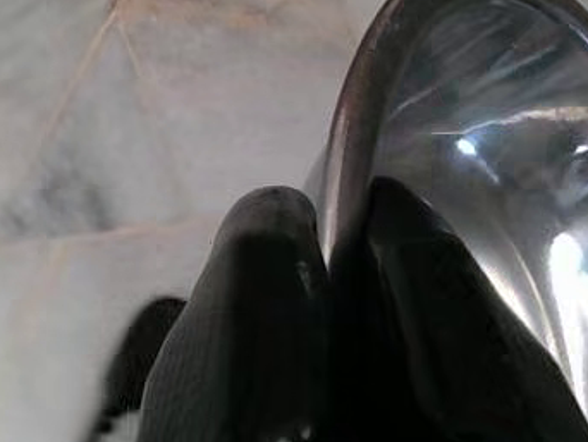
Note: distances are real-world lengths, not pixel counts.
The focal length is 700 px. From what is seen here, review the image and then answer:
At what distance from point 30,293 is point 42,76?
0.21 metres

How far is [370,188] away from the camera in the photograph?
89 millimetres

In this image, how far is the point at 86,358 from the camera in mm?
650

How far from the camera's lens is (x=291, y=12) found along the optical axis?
731 mm

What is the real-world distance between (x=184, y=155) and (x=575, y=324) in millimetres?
521

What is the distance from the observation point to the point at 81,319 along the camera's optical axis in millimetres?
651

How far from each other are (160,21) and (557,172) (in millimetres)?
566

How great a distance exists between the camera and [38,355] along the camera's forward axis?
0.64 metres

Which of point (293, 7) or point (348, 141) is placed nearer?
point (348, 141)

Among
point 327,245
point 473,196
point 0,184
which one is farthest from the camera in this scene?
point 0,184

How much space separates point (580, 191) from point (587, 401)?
62 mm

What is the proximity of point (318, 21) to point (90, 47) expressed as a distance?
0.801ft

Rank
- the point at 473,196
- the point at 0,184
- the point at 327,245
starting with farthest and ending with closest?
the point at 0,184, the point at 473,196, the point at 327,245

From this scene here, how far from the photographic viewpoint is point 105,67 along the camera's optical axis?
0.67 metres

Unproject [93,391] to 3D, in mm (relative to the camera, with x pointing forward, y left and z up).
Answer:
(650, 187, -157)

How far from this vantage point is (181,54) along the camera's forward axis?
694 mm

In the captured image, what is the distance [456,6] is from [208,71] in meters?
0.60

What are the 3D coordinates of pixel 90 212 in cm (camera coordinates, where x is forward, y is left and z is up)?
(65.9, 19.7, 0.9)

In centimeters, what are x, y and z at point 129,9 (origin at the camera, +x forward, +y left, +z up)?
(68.4, 16.9, 21.5)

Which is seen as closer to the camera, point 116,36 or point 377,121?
point 377,121

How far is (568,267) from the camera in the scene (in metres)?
0.21

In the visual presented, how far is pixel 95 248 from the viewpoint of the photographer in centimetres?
65.8
